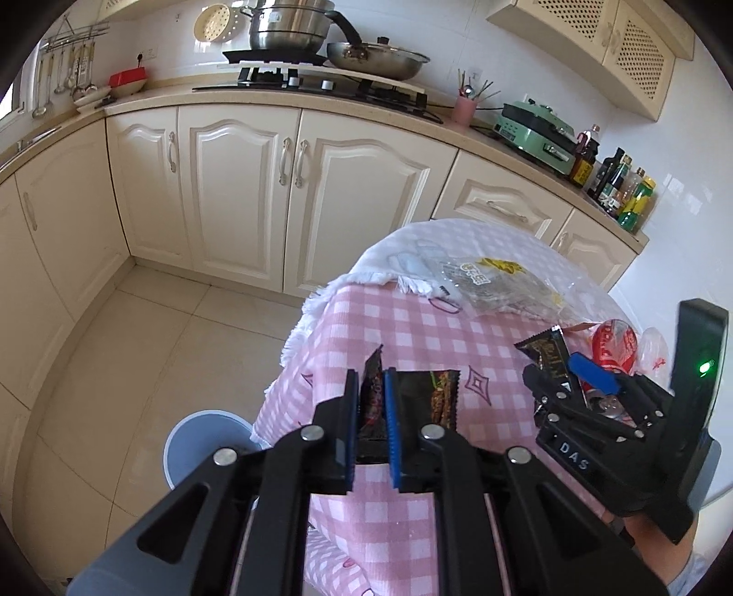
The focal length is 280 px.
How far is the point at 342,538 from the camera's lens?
116mm

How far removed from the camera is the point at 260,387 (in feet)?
2.770

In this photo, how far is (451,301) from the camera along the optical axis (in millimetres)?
250

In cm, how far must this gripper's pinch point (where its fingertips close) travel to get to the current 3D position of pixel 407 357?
7.2

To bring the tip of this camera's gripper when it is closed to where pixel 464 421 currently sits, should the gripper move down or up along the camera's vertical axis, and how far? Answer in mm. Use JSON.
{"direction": "down", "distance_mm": 42}

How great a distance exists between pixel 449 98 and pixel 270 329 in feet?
3.808

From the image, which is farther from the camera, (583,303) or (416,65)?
(416,65)

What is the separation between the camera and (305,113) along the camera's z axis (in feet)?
1.856

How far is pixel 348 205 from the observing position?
2.464 feet

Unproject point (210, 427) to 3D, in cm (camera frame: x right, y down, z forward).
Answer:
(-36.8, 27.9, 53.6)

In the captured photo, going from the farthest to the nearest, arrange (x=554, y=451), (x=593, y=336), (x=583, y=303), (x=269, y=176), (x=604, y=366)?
(x=269, y=176)
(x=583, y=303)
(x=593, y=336)
(x=604, y=366)
(x=554, y=451)

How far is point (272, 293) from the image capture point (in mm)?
1060

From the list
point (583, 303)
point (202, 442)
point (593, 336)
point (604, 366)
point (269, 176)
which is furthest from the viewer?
point (269, 176)

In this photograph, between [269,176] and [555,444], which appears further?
[269,176]

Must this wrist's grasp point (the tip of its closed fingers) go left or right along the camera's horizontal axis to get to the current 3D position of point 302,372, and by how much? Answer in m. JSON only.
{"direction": "left", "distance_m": 0.050}

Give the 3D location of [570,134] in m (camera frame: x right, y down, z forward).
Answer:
(0.602, -0.517, 0.564)

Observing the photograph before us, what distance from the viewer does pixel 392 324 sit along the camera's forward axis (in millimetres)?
215

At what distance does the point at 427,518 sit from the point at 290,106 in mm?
783

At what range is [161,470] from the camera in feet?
1.817

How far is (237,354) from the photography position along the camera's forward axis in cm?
90.0

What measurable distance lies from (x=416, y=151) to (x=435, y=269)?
19.56 inches

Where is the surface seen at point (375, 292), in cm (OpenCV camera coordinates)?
(0.6, -1.2, 23.5)

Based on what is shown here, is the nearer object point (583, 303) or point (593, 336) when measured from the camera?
point (593, 336)

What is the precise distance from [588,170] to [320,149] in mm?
986

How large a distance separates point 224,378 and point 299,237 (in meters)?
0.523

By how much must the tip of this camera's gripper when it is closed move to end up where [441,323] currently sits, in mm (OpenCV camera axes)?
(60, -21, 98)

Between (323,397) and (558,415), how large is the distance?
14.0 centimetres
